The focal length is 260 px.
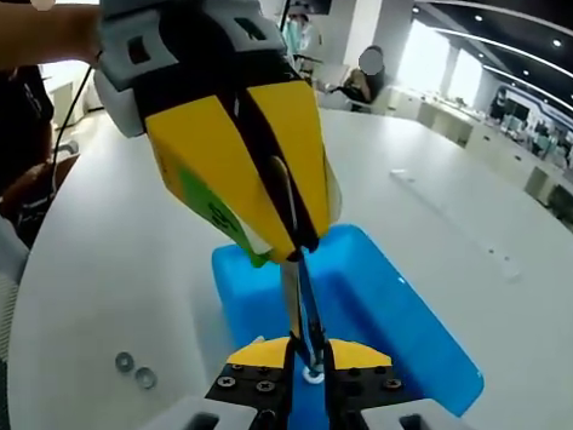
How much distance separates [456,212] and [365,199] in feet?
0.578

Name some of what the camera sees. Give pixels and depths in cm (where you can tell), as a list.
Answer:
- thin tweezers [291,280]
- small washer [311,376]
- blue container [406,330]: 15.8 cm

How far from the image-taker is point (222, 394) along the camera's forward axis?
0.064 m

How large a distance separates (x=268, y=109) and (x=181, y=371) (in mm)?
168

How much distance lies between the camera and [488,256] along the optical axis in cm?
28.1

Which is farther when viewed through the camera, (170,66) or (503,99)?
(503,99)

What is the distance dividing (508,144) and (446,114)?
33.38 inches

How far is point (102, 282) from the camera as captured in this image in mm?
184

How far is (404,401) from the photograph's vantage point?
56 millimetres

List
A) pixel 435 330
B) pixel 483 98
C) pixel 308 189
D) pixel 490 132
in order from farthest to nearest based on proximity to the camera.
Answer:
pixel 483 98 > pixel 490 132 > pixel 435 330 > pixel 308 189

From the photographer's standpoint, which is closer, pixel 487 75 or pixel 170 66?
pixel 170 66

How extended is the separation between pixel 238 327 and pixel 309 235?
12.9 cm

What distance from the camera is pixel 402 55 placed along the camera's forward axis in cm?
333.2

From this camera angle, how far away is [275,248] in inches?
2.41

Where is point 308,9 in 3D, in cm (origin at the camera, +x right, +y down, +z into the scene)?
(11.2, -146.7, 138.4)

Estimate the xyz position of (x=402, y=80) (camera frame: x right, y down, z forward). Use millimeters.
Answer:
(1891, -2297, 3564)

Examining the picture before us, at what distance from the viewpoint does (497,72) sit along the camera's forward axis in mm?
3483

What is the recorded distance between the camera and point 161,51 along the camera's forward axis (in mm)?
68
